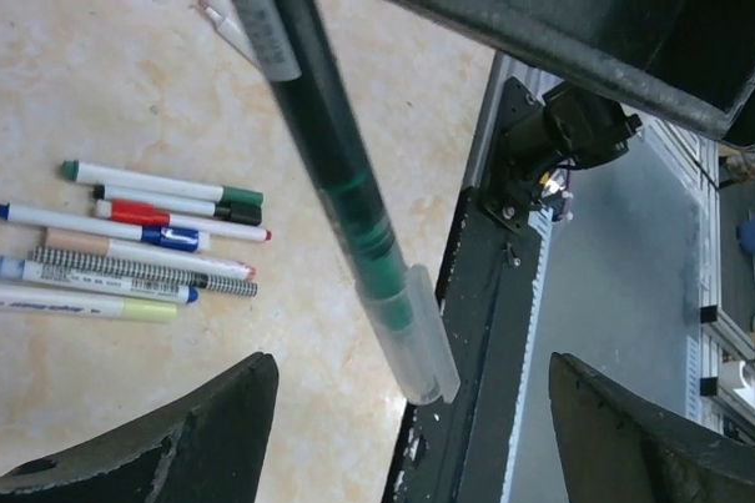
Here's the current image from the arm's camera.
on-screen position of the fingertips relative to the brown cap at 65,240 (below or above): Below
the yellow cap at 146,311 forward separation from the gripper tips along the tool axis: 119 millimetres
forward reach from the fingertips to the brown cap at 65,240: 136 millimetres
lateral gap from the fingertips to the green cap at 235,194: Left by 122 millimetres
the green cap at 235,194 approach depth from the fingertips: 215 millimetres
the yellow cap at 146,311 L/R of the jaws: Left
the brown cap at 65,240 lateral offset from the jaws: Left by 193 millimetres
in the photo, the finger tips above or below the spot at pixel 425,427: Above
